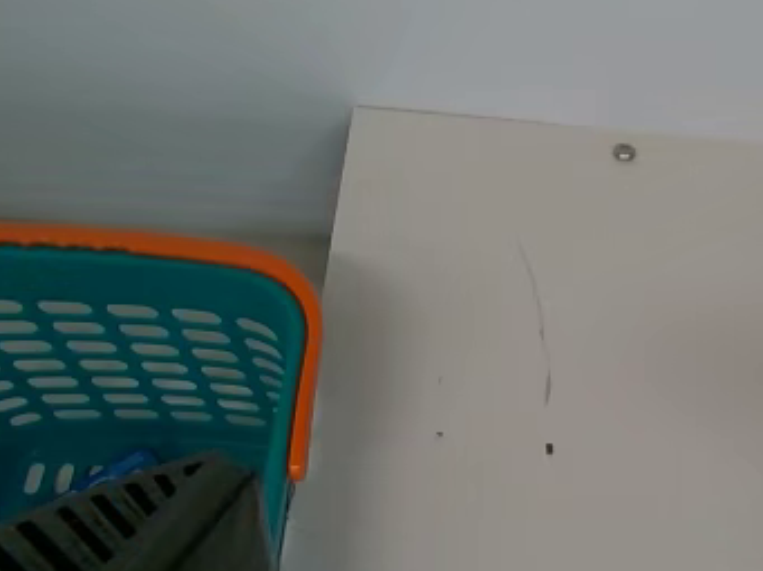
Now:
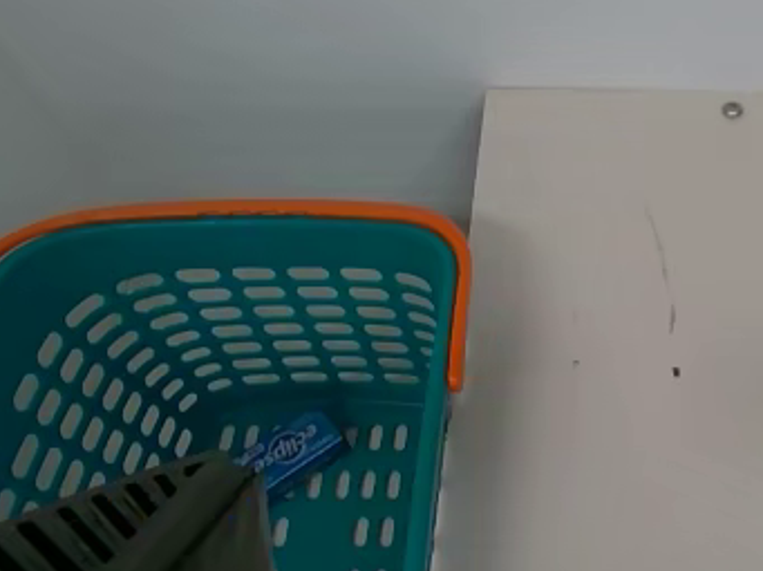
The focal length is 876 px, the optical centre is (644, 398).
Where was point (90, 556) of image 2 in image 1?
on the gripper
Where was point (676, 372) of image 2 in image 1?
[549, 449]
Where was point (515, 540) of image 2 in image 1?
out of view
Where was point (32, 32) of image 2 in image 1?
out of view
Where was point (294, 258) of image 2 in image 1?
[115, 295]
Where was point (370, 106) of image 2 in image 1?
[217, 113]
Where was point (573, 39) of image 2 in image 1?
[453, 63]
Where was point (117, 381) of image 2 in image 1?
out of view
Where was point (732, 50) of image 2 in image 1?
[627, 89]
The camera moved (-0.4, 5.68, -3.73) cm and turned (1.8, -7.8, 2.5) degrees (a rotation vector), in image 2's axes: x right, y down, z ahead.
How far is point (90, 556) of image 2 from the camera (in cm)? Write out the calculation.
Match in image 1: it moves with the camera, so can't triangulate
Estimated depth: about 8.9 cm
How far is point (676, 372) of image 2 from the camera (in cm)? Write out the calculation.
Match in image 1: (549, 449)
Lens distortion: small
Corrected for the turn = (549, 449) rotated by (-1.8, 7.8, -2.5) degrees = (671, 478)
Parallax in y = 478 - 372 = 106 px
Pixels from centre = 478 - 398 = 80 px
Depth = (focal length * move down - pixels from centre * move ahead) / parallax = (876 * 5.68 - 80 * (-3.73)) / 106 = (4975.68 - (-298.4)) / 106 = 5274.08 / 106 = 49.8 cm
